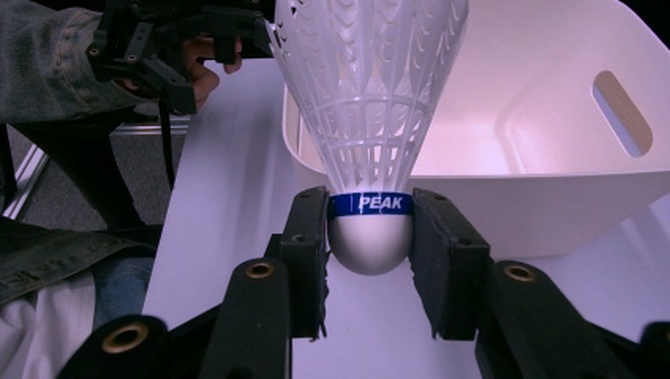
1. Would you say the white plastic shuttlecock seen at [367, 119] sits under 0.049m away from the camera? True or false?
False
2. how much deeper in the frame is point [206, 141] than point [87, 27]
The offset in depth of point [206, 141] relative to point [87, 27] is 0.099m.
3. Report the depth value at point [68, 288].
Point [68, 288] sits 0.389m from the camera.
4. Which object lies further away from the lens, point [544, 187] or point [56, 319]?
In this photo, of point [544, 187] and point [56, 319], the more distant one is point [56, 319].
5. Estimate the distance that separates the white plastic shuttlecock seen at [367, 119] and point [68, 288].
Measured in 3D, the distance from the white plastic shuttlecock seen at [367, 119] to point [68, 288] is 0.456m.
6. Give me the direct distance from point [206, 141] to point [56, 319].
In the real scene, point [206, 141] and point [56, 319] are separated by 0.241m, point to point.
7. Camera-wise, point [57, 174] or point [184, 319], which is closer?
Of point [184, 319] and point [57, 174], the one nearer the lens is point [184, 319].
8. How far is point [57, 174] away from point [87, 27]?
The 3D distance between point [57, 174] and point [87, 27] comes to 1.308m.
